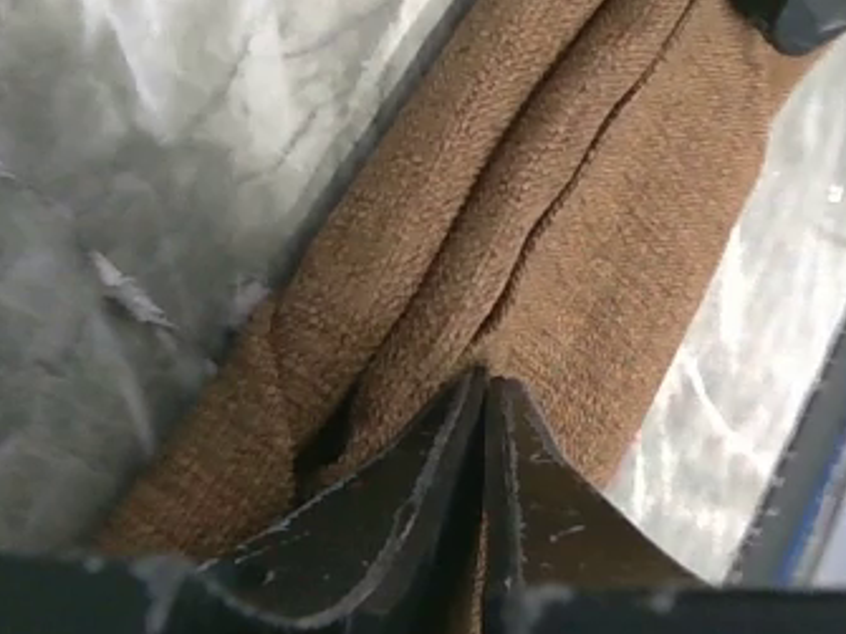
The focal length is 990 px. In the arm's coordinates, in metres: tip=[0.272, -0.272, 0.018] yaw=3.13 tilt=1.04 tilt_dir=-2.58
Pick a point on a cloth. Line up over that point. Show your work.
Cloth: at (534, 223)
Spot straight below the gripper: (428, 378)
Gap right in the picture ≈ 0.006 m
Gap up in the picture ≈ 0.027 m
Picture right, in the arm's axes = (cos(yaw), sin(yaw)) = (cos(3.13), sin(3.13)) = (-1.000, 0.012)
Picture up, in the arm's axes = (-sin(yaw), cos(yaw)) = (-0.012, -1.000)
Move = gap right · picture right + gap up · picture up = 0.006 · (-1.000, 0.012) + 0.027 · (-0.012, -1.000) = (-0.006, -0.027) m
New position = tip + move = (0.272, -0.272) + (-0.006, -0.027) = (0.266, -0.299) m
Length of the move = √((-0.006)² + (-0.027)²) = 0.028 m
Lined up to begin with (within 0.02 m)? 0.028 ≥ 0.02, so no
